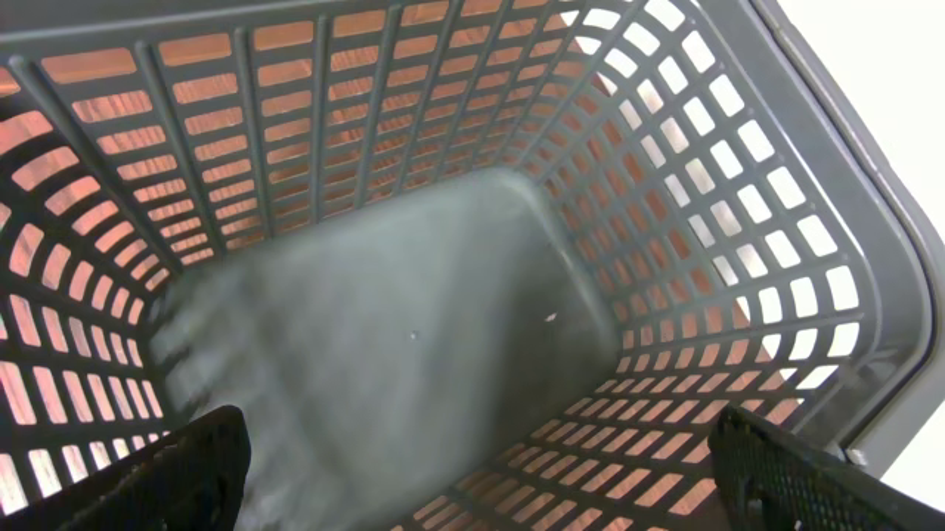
forward reach from the gripper tips to the grey basket at (660, 108) ... 28.7 cm.
planar end effector move to the grey basket at (660, 108) ... Right 13.3 cm, up 2.4 cm.
